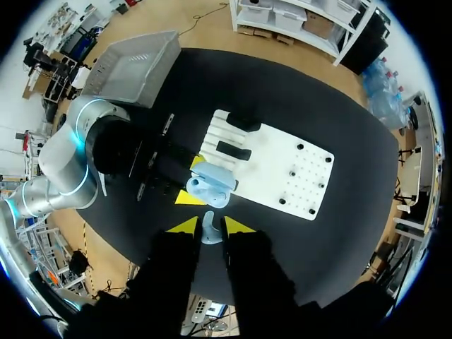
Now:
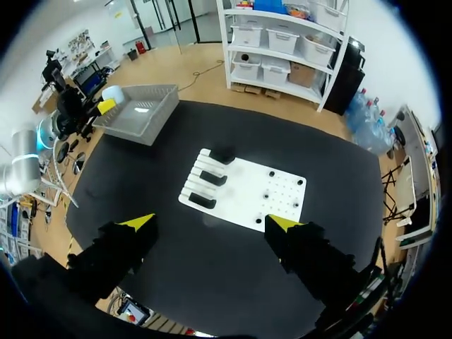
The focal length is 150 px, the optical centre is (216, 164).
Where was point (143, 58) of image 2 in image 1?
[134, 9]
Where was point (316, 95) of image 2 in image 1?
[333, 48]
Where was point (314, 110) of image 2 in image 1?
[330, 63]
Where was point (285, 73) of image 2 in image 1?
[301, 20]
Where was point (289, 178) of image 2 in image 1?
[318, 152]
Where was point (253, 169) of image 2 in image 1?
[279, 139]
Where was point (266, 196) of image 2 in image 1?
[293, 173]
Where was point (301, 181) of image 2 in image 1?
[329, 159]
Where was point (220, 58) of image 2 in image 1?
[224, 1]
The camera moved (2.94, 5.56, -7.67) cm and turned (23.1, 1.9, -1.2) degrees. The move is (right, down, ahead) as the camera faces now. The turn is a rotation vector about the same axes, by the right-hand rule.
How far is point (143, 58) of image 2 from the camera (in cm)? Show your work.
In image 1: (134, 9)
Lens distortion: too large to triangulate
Estimated depth: about 276.8 cm
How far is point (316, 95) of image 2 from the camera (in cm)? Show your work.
In image 1: (333, 48)
Lens distortion: too large to triangulate
Estimated depth: about 130.4 cm
